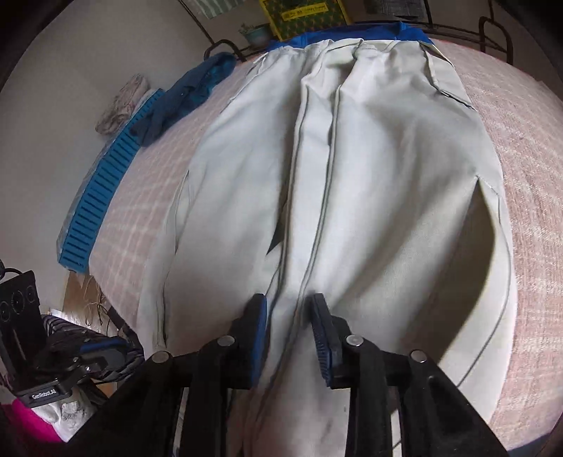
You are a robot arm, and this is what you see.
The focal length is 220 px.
### Of pixel [411, 249] and pixel [127, 101], which is a longer way from the camera?
pixel [127, 101]

### pixel [321, 339] further from lens than pixel [307, 250]
no

### What is the distance between the camera and pixel [177, 226]?
7.4 inches

### Please report the distance between the lens and pixel [437, 221].
3.8 inches

